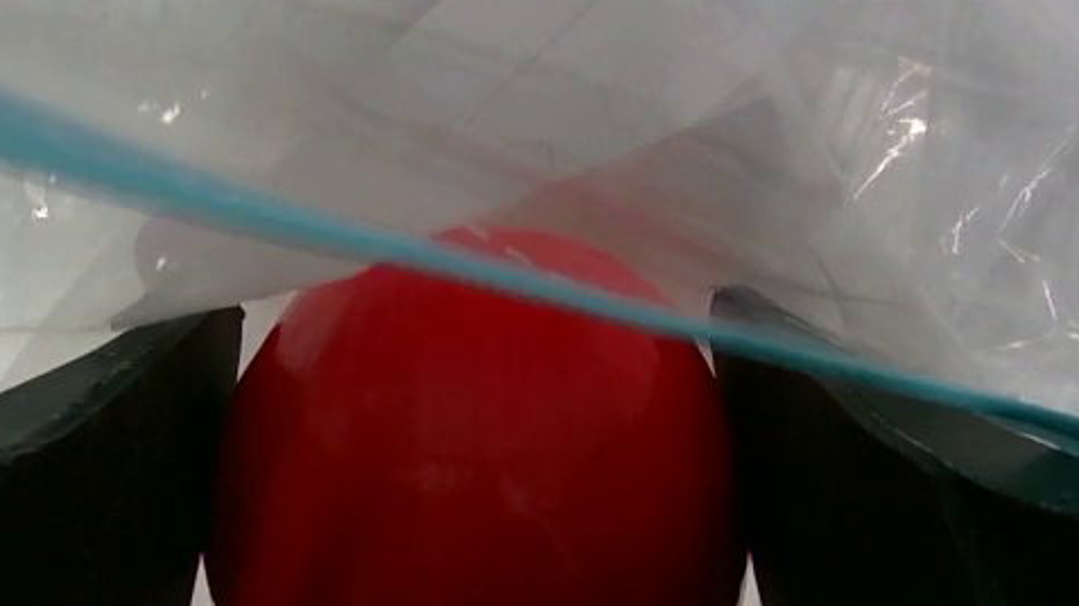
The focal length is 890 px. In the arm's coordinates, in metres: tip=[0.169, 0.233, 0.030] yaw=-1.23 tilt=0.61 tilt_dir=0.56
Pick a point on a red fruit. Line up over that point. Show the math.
Red fruit: pixel (478, 482)
Spot straight below the gripper: (477, 299)
Error right in the image ~ 0.009 m
Error up in the image ~ 0.000 m
Image right, in the arm's axes = (cos(yaw), sin(yaw)) = (cos(-1.23), sin(-1.23)) = (0.334, -0.942)
Image up, in the arm's axes = (-sin(yaw), cos(yaw)) = (0.942, 0.334)
Move = error right * image right + error up * image up = 0.009 * (0.334, -0.942) + 0.000 * (0.942, 0.334) = (0.003, -0.008) m
Goal = tip + move = (0.169, 0.233) + (0.003, -0.008) = (0.172, 0.225) m
Length of the move = sqrt(0.003**2 + (-0.008)**2) = 0.009 m
Already lined up (within 0.02 m)? 0.009 < 0.02, so yes
